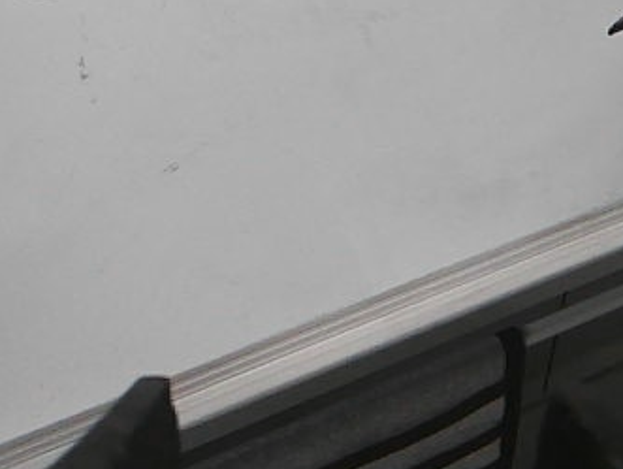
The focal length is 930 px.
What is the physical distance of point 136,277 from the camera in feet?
1.001

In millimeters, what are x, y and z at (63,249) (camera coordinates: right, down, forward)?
(-77, 4, 295)

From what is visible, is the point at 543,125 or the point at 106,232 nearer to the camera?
the point at 106,232

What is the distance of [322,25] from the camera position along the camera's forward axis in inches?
11.98

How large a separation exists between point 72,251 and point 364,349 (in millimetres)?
107

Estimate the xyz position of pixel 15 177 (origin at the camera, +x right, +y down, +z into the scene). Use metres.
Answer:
(-0.089, -0.017, 0.285)

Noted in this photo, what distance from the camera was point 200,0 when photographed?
0.951 ft

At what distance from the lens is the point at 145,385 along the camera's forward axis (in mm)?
110

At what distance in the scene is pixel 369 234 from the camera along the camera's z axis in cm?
32.8

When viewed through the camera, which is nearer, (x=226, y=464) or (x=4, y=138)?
(x=4, y=138)

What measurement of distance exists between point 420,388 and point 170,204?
0.191m

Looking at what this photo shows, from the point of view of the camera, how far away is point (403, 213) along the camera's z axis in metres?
0.331

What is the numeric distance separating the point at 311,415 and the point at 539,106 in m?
0.175

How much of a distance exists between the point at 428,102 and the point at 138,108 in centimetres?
10.0

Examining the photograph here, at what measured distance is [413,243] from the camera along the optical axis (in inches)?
13.18

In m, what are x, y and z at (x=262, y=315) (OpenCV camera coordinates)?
(-0.017, 0.028, 0.323)

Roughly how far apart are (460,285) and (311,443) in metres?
0.130

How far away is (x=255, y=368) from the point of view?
326 mm

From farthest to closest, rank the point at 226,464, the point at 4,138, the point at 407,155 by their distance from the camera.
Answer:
1. the point at 226,464
2. the point at 407,155
3. the point at 4,138

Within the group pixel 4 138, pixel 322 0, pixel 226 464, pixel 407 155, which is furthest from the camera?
pixel 226 464

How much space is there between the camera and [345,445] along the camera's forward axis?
1.456 ft

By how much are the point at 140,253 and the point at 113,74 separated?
0.058 meters
